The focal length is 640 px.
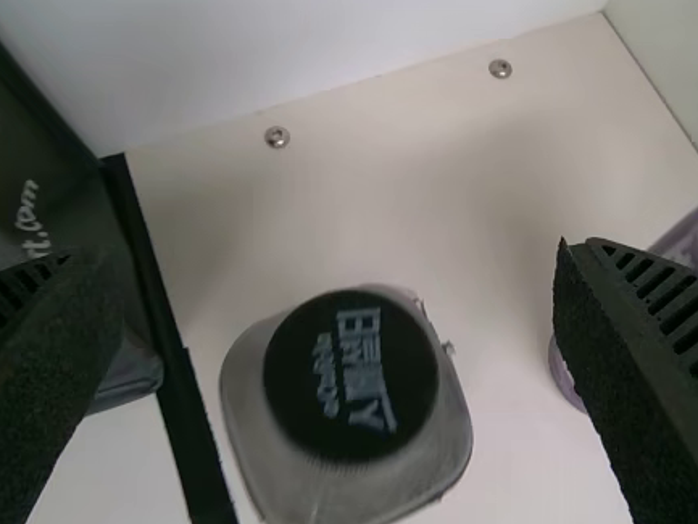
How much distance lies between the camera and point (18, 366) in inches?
3.29

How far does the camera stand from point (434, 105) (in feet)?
1.180

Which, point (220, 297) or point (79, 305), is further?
point (220, 297)

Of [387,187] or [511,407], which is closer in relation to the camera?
[511,407]

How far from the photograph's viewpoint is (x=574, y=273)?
10.4 cm

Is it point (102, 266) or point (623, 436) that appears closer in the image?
point (623, 436)

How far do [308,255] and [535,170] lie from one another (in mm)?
135

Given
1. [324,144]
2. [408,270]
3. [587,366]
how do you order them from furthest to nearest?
[324,144] → [408,270] → [587,366]

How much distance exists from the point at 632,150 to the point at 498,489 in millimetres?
203

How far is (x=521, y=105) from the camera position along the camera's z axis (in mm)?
362

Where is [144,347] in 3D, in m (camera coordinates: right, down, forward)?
(-0.089, 0.037, 0.285)

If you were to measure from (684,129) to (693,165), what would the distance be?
0.025 m

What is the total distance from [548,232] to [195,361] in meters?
0.191

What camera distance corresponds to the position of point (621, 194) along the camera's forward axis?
0.343 m

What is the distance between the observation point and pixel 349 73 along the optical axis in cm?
35.3

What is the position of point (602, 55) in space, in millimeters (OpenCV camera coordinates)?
(158, -128, 377)

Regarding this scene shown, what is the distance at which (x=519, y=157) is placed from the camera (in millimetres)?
349

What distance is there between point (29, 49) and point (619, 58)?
1.063ft

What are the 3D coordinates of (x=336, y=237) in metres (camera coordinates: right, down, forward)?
(-0.006, -0.013, 0.328)

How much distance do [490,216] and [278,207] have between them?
113 millimetres

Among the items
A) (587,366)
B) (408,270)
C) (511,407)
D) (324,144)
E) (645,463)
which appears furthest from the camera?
(324,144)

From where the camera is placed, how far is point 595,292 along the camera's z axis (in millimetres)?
95

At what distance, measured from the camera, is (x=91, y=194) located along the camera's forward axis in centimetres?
32.4
